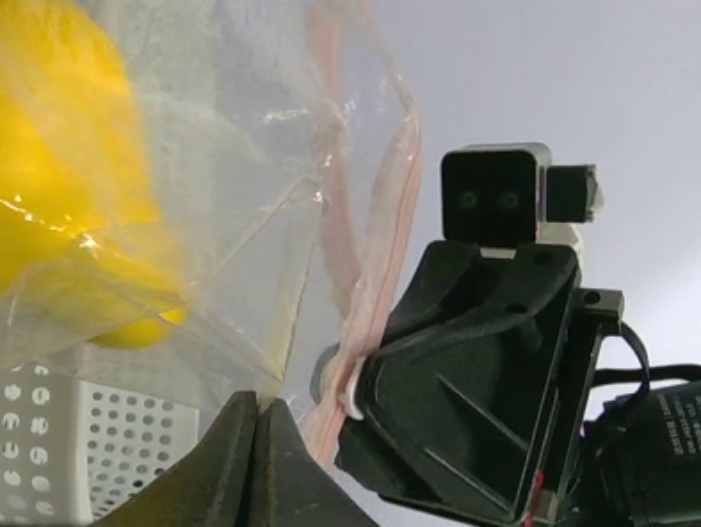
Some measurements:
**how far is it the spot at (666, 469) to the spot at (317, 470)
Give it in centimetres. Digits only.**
24.3

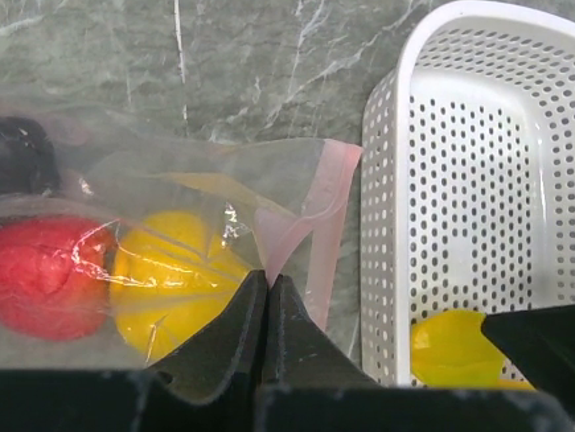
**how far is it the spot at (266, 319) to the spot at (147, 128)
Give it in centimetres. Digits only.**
25.1

